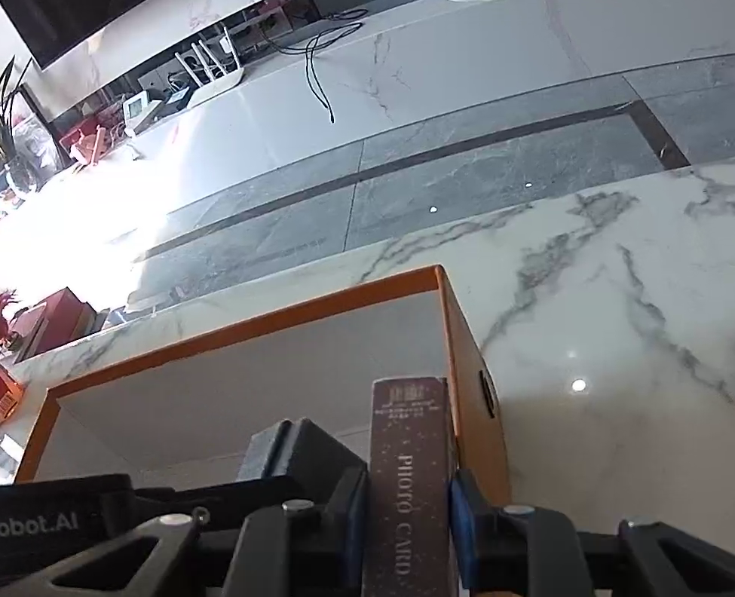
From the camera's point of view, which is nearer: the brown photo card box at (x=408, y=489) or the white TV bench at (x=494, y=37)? the brown photo card box
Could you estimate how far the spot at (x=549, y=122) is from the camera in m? 1.36 m
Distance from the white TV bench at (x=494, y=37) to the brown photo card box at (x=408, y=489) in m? 1.55 m
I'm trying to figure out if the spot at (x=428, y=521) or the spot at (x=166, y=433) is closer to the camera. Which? the spot at (x=428, y=521)
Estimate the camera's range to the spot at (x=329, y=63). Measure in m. 1.52 m
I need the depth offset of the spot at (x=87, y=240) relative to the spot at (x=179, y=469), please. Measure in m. 1.58 m
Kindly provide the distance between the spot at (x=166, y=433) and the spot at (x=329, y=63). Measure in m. 1.37 m
